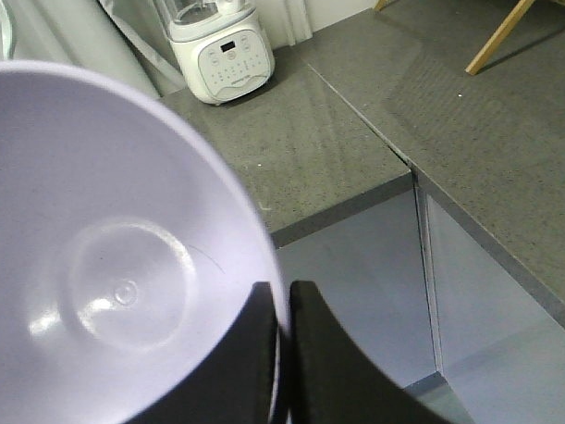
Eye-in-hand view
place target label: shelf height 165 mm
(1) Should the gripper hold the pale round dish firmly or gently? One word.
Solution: Gently
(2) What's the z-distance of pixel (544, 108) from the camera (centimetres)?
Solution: 71.3
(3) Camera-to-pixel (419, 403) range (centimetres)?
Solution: 6.9
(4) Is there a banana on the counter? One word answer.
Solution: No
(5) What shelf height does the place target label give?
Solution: The label gives a shelf height of 165 mm.
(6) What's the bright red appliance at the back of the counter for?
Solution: It's white, not red; looks like a kitchen appliance.
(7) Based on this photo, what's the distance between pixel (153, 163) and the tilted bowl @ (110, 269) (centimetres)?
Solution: 4.8
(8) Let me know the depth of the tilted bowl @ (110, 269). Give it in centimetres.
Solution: 17.0
